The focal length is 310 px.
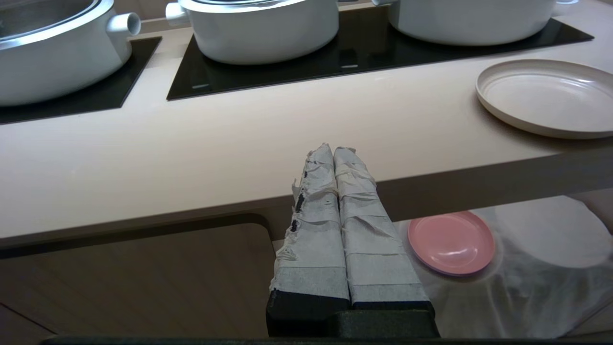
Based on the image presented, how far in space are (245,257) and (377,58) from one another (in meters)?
0.43

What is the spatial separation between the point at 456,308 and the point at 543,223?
1.068ft

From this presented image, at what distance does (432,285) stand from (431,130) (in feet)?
1.39

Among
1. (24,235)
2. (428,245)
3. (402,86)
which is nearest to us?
(24,235)

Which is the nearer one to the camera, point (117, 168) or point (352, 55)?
point (117, 168)

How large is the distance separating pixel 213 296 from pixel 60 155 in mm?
315

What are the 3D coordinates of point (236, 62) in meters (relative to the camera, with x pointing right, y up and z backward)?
(-0.138, 0.222, -0.600)

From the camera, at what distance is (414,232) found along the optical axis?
763mm

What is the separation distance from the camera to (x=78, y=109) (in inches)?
22.00

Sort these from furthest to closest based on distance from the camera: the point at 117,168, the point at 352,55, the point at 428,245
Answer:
the point at 428,245, the point at 352,55, the point at 117,168

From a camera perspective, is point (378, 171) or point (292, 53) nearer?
point (378, 171)

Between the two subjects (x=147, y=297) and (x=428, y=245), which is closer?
(x=147, y=297)

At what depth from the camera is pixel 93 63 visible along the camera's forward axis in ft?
1.95

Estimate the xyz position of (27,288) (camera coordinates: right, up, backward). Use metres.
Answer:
(-0.382, -0.151, -0.420)

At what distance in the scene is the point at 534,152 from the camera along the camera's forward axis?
1.224 feet

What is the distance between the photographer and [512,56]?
55.3 cm

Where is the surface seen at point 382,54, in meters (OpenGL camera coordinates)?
(0.146, 0.238, -0.600)

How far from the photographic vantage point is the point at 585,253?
70.0cm

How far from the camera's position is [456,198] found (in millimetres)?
397

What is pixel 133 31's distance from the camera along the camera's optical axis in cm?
63.3

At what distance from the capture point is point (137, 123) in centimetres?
50.4

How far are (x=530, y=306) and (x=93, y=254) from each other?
86.8 centimetres

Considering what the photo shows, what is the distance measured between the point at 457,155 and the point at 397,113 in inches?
4.47
